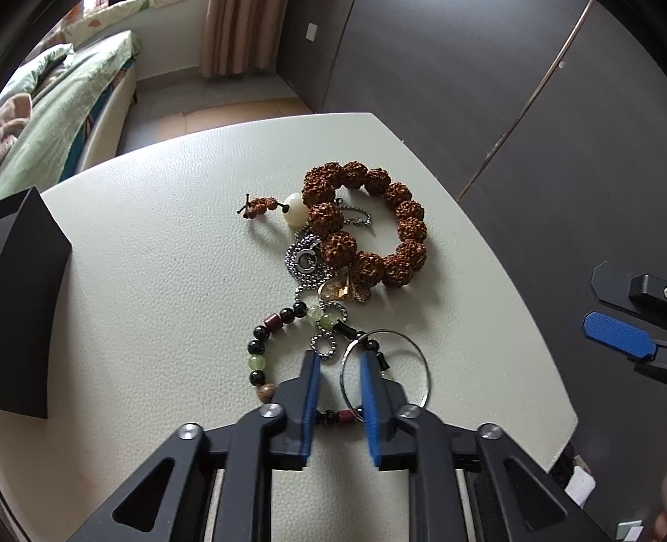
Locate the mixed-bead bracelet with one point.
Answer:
[266, 334]

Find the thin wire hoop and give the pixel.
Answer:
(386, 370)

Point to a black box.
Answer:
[18, 308]

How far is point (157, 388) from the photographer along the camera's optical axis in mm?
99

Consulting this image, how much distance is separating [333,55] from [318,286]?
3.532 feet

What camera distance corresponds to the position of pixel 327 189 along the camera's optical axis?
0.466ft

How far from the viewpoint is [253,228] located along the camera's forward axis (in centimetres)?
15.6

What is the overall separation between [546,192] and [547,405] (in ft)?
1.401

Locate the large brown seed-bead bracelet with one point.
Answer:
(371, 228)

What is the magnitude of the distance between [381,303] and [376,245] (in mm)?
39

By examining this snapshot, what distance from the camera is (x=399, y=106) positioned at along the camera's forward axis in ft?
2.110

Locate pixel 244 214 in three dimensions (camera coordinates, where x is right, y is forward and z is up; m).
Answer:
(-0.052, 0.152, 0.034)

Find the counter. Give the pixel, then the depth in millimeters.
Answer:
(160, 228), 141 millimeters

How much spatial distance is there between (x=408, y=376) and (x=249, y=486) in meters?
0.103

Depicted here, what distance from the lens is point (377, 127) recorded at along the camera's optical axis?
0.809 ft

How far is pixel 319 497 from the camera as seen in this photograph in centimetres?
8.9

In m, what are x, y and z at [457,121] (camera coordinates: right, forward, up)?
(0.278, 0.505, 0.346)

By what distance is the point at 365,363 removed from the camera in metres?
0.108

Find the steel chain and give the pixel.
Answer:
(307,264)

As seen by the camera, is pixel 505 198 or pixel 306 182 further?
pixel 505 198

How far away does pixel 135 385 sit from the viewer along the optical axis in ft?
0.313

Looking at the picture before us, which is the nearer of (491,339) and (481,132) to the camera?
(491,339)

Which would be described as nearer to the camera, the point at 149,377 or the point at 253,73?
the point at 149,377
